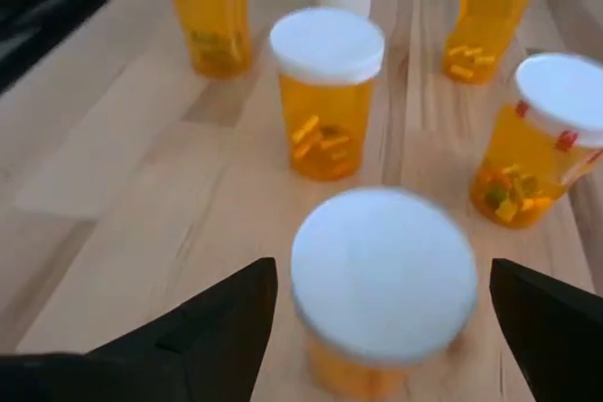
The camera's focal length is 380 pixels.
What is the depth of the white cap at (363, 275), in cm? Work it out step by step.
True size ≈ 4.4 cm
Edge pixels: (292, 275), (476, 275)
Size in pixels = 476 - 292 = 184 px
Depth = focal length · true size / size in pixels = 380 · 4.4 / 184 = 9.1 cm
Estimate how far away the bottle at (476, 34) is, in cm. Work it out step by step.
True size ≈ 3.6 cm
Edge pixels: (454, 27), (508, 46)
Size in pixels = √((508 - 454)² + (46 - 27)²) = 57 px
Depth = focal length · true size / size in pixels = 380 · 3.6 / 57 = 24.0 cm
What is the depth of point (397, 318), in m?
0.082
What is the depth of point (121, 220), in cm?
16.6
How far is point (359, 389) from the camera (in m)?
0.123
